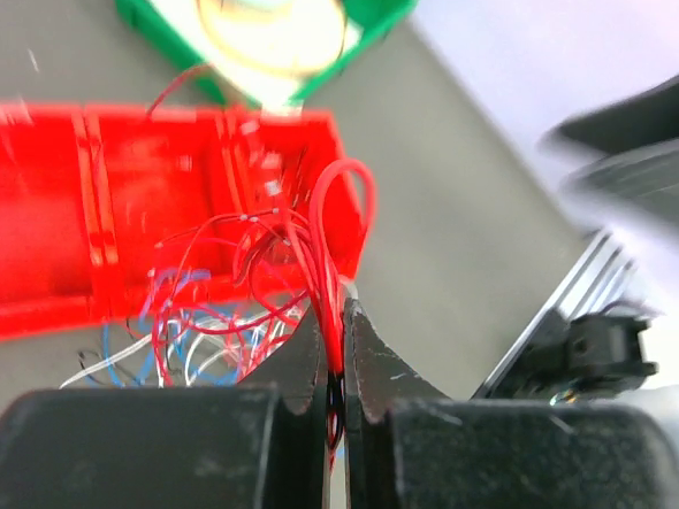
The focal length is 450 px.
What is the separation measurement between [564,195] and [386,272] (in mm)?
400

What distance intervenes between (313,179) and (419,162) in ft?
0.641

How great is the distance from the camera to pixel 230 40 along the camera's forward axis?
1.748 ft

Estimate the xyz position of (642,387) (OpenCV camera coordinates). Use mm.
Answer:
(310, 136, 458)

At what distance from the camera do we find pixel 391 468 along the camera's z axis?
35mm

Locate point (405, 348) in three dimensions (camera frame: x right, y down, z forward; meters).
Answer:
(0.078, 0.111, 0.529)

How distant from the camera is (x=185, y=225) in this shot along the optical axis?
463mm

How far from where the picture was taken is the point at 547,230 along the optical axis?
71.0 centimetres

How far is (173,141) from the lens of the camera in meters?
0.444

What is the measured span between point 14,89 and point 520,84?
0.683 m

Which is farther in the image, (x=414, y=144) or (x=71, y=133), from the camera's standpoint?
(x=414, y=144)

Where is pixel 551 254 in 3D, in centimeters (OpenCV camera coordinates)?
(32.9, 0.0, 69.6)

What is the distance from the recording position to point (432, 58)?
0.737m

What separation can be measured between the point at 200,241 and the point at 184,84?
0.660 ft

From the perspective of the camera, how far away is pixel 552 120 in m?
0.712

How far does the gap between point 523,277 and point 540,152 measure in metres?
0.234

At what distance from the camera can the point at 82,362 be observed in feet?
1.271

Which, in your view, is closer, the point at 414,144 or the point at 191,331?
the point at 191,331

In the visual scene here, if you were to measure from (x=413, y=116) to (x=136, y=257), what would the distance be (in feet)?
1.450

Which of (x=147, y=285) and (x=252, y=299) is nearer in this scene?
(x=147, y=285)

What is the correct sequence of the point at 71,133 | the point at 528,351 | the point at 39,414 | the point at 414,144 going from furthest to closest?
the point at 414,144 → the point at 528,351 → the point at 71,133 → the point at 39,414

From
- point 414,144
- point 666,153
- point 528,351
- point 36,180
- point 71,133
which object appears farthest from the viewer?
point 414,144

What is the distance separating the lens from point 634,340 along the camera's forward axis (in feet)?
1.513
